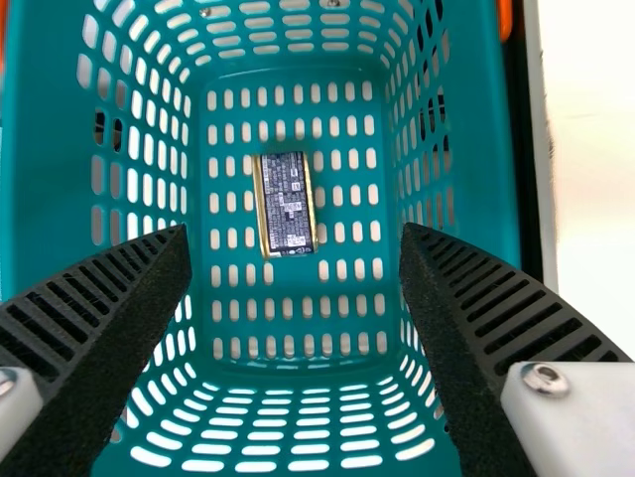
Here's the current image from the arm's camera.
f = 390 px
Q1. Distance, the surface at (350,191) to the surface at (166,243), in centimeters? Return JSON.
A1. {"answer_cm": 29.0}

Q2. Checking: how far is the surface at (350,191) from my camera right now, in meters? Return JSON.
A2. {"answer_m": 0.395}

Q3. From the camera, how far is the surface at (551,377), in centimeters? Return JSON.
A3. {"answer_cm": 6.8}

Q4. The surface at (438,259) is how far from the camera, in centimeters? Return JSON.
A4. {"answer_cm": 11.1}

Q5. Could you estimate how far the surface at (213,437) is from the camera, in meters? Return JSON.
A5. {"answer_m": 0.281}

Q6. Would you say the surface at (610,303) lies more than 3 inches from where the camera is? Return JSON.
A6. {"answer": true}

